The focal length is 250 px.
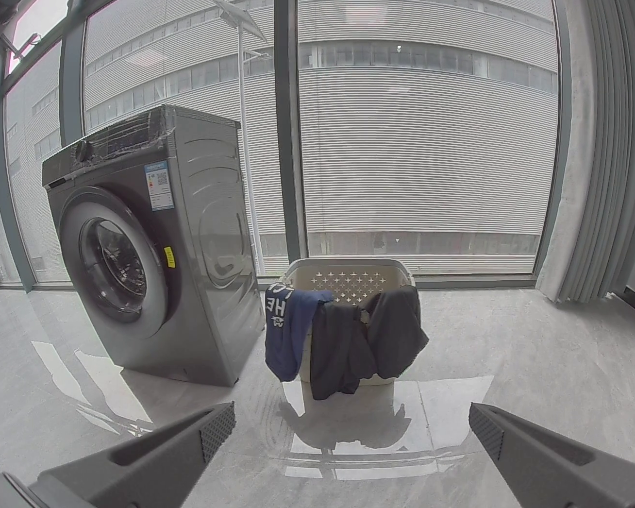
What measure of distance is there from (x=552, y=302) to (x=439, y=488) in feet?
4.108

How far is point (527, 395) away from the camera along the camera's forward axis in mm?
581

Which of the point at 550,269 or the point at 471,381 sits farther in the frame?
the point at 550,269

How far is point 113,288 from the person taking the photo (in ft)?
2.464

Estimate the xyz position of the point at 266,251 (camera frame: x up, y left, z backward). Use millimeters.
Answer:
(17, 288, -1429)

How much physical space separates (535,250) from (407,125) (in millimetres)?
1093

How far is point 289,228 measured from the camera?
1220 millimetres

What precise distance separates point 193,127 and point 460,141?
1189mm

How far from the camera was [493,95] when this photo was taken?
39.74 inches

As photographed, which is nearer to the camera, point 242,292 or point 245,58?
point 242,292

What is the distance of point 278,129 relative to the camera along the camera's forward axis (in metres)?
1.069

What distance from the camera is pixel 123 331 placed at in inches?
29.64

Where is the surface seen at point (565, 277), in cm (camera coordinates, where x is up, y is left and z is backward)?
(-9.2, -129.2, -96.1)

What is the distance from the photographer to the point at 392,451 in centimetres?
52.1

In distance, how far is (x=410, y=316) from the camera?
0.588 m

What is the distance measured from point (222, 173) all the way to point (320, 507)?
36.93 inches

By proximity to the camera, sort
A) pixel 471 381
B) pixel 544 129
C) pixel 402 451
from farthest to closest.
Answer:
1. pixel 544 129
2. pixel 471 381
3. pixel 402 451

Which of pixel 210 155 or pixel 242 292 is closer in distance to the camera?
pixel 210 155

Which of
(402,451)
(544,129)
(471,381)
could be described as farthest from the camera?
(544,129)

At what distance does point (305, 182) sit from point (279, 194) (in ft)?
0.470

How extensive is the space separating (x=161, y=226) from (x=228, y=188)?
11.27 inches

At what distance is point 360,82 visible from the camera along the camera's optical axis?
1.100 m

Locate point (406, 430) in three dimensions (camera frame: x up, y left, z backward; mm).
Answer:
(-486, -240, -575)
